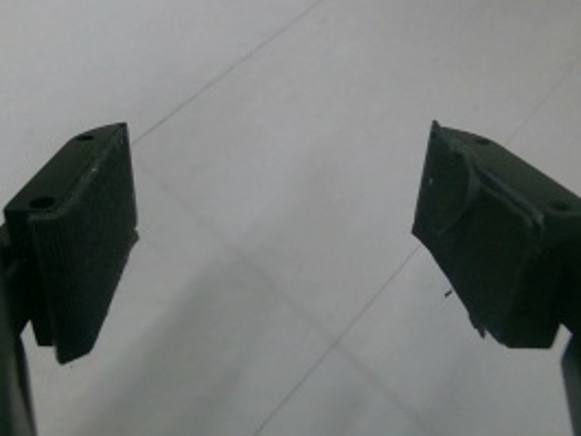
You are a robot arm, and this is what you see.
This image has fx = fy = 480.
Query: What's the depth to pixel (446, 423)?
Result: 129 millimetres
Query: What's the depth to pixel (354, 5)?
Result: 194 millimetres
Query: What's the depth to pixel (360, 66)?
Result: 179 millimetres
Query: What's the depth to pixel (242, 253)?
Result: 142 millimetres
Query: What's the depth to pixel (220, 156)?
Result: 156 millimetres
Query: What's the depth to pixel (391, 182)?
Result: 157 millimetres
